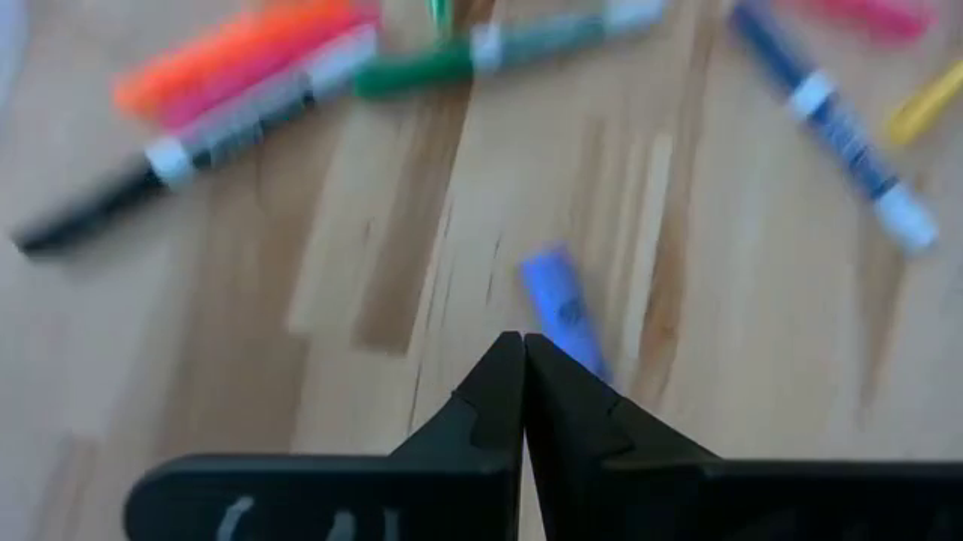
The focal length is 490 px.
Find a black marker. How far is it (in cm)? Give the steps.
Position in the image: (232, 128)
Opposite edges: (20, 249), (375, 46)
Size in the image = √((375 - 20)² + (249 - 46)²) = 409 px
Real size ≈ 13.6 cm
Depth = focal length × real size / size in the image = 490 × 13.6 / 409 = 16.3 cm
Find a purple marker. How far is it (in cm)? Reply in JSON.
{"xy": [549, 277], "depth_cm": 17.6}
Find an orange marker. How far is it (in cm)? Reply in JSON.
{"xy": [169, 77], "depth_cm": 16.8}
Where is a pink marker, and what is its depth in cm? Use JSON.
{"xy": [235, 80], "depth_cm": 17.1}
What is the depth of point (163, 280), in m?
0.17
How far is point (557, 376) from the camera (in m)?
0.08
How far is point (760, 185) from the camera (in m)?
0.21
